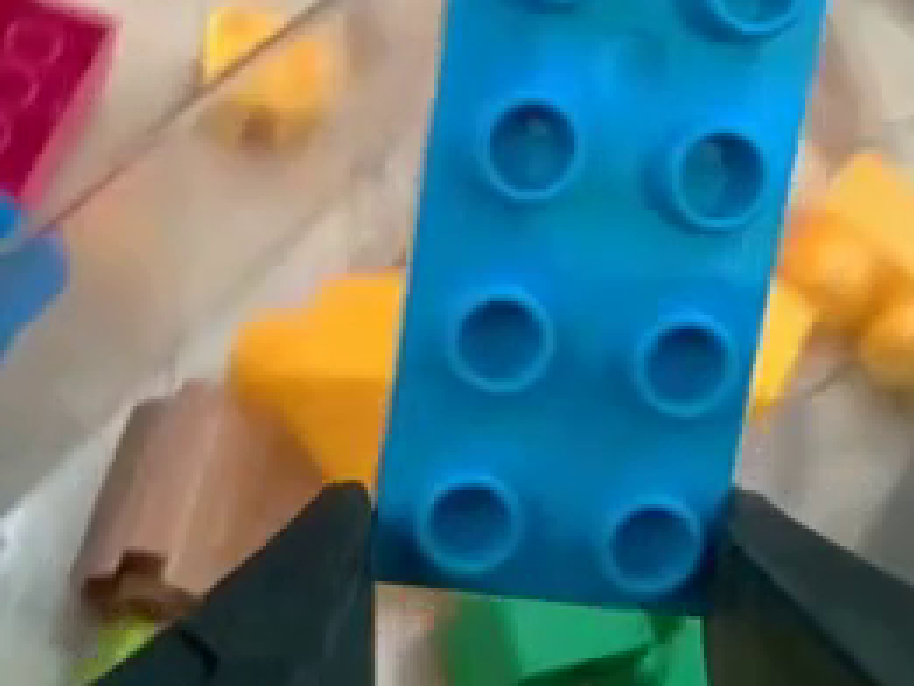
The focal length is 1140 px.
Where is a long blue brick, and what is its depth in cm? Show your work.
Position in the image: (618, 127)
Opposite edges: (433, 114), (793, 165)
Apparent span = √((793 - 433)² + (165 - 114)²) = 364 px
Real span ≈ 3.1 cm
Distance from the camera = focal length × real span / apparent span = 1140 × 3.1 / 364 = 9.7 cm
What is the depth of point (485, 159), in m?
0.094
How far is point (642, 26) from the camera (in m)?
0.095
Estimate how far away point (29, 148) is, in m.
0.265
